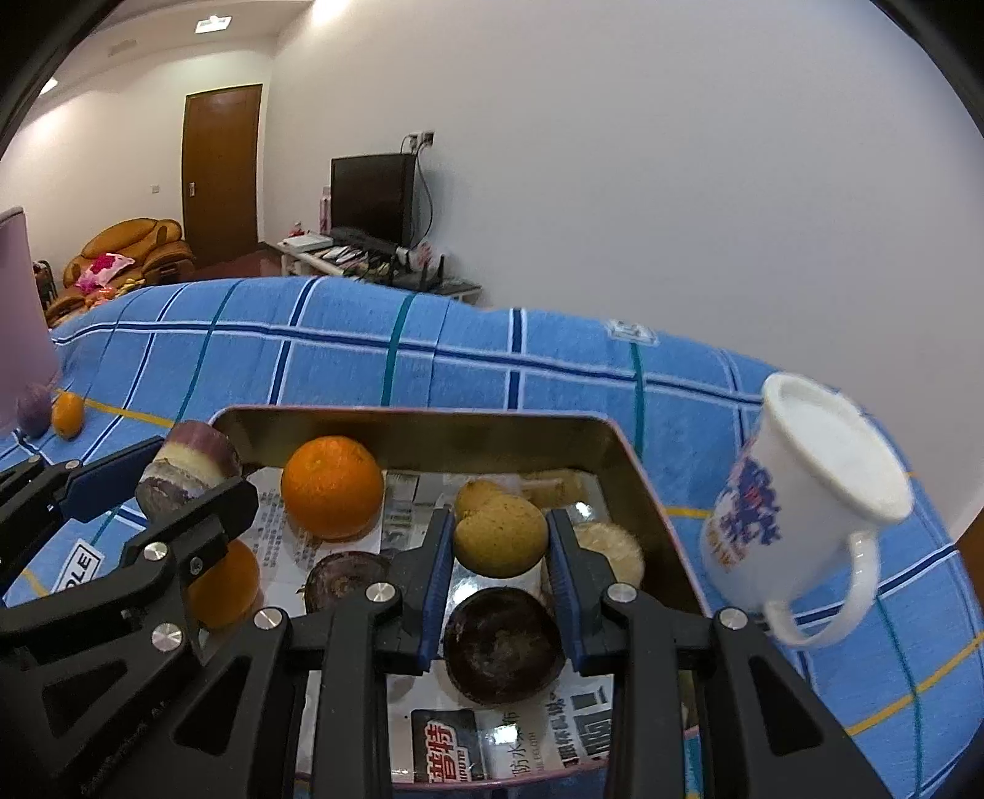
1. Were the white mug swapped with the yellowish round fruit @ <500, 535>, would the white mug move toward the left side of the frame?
yes
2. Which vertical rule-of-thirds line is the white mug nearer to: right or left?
right
